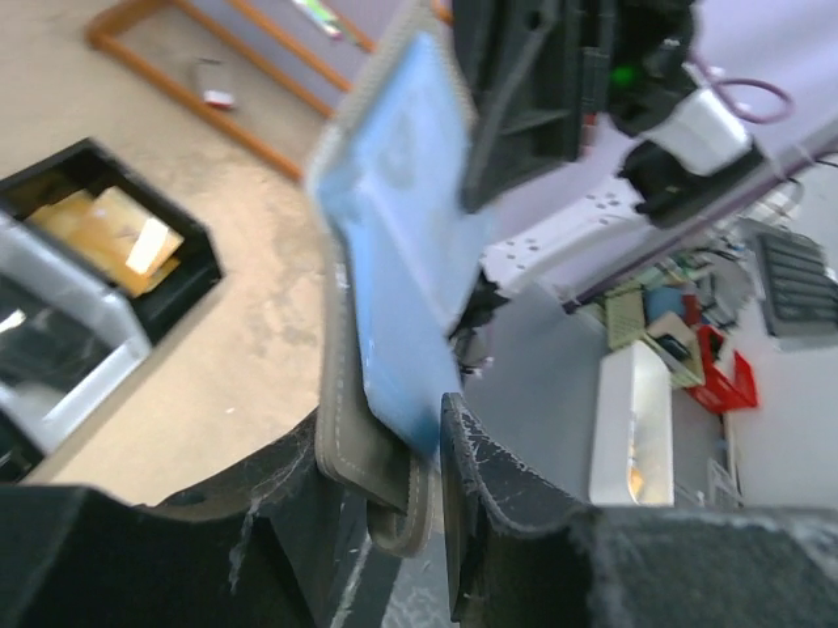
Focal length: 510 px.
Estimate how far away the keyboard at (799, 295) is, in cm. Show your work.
Actual size ≈ 16.6 cm
Edge pixels: (789, 231), (806, 336)
Apparent size = √((806 - 789)² + (336 - 231)²) = 106 px
Distance from the camera = focal length · actual size / apparent size = 510 · 16.6 / 106 = 79.9 cm
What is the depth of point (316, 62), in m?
0.639
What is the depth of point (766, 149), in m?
0.746
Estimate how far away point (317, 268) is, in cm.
69.5
